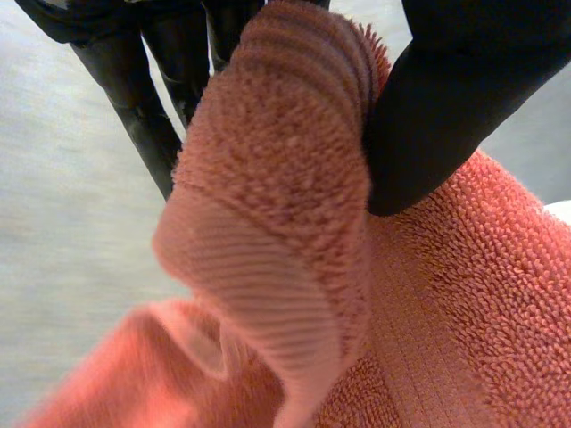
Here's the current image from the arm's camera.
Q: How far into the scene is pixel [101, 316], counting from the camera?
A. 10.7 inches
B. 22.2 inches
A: B. 22.2 inches
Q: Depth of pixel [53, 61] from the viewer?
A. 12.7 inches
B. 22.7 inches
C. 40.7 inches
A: B. 22.7 inches
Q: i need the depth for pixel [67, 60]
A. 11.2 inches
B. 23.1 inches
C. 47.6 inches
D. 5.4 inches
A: B. 23.1 inches
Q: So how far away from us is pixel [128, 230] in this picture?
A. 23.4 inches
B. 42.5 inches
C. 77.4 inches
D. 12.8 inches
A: A. 23.4 inches
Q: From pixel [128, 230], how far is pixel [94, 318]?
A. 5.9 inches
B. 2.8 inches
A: A. 5.9 inches
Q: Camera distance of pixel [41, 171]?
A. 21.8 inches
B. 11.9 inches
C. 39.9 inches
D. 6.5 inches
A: A. 21.8 inches
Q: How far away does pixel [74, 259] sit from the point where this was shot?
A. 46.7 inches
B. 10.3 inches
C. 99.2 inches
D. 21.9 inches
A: D. 21.9 inches
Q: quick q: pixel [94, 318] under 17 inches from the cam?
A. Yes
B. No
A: B. No
